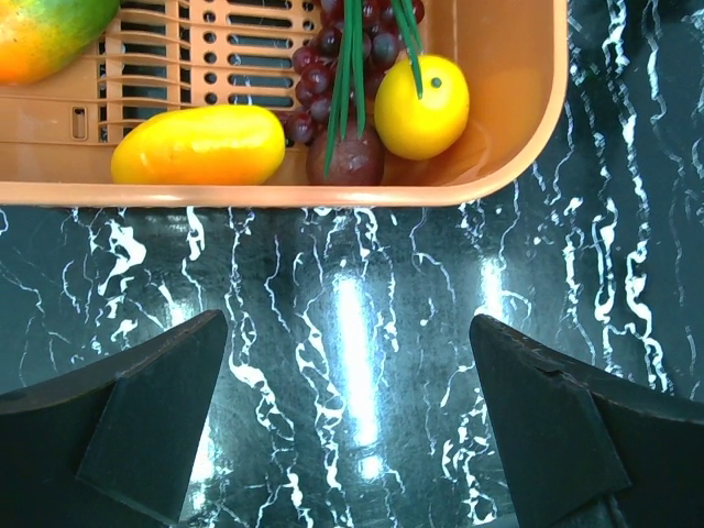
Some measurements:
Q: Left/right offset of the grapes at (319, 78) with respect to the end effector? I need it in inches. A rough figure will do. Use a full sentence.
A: The sideways correction needed to align the end effector with the grapes at (319, 78) is 1 in left.
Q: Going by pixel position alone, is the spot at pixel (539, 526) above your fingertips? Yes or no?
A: No.
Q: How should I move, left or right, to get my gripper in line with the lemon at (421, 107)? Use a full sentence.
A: Horizontally, the lemon at (421, 107) is offset from the gripper to the right.
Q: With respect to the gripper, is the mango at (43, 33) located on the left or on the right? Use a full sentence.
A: For alignment with the mango at (43, 33), the direction of travel is left.
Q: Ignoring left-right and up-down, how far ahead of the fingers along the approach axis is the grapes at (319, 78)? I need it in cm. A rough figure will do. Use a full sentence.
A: Along where the gripper points, the separation between its tips and the grapes at (319, 78) is 21 cm.
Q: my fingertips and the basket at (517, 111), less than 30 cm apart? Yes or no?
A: yes
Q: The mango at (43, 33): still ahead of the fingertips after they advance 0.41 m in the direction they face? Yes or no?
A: no
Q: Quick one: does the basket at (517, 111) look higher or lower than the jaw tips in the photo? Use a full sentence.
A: In the photo, the basket at (517, 111) appears higher than the jaw tips.
